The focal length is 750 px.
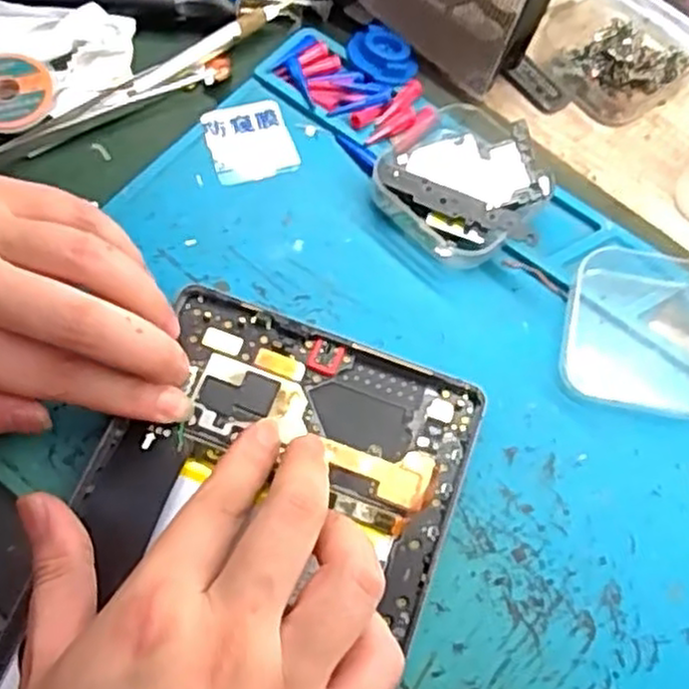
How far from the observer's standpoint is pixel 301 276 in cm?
31.8

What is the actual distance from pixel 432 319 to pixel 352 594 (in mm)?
138

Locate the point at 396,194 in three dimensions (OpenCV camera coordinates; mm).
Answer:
(19, -61, 325)

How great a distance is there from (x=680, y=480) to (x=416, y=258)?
0.135 m

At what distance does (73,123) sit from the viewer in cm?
33.3

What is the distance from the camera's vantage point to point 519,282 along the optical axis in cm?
32.7

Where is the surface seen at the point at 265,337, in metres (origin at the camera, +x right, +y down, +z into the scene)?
(-0.034, -0.001, 0.298)

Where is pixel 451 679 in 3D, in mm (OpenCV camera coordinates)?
(35, 117, 253)

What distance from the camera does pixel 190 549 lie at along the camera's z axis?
0.710 ft

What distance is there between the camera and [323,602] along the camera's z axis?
0.683ft

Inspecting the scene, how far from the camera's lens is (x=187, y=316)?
29.8 centimetres

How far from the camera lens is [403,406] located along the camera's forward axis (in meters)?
0.294

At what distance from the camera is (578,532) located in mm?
282

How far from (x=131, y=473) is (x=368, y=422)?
0.300ft

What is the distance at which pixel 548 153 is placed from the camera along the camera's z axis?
0.367m

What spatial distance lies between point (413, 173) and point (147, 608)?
0.212 m

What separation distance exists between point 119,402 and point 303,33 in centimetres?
20.9

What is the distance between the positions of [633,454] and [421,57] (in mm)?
206
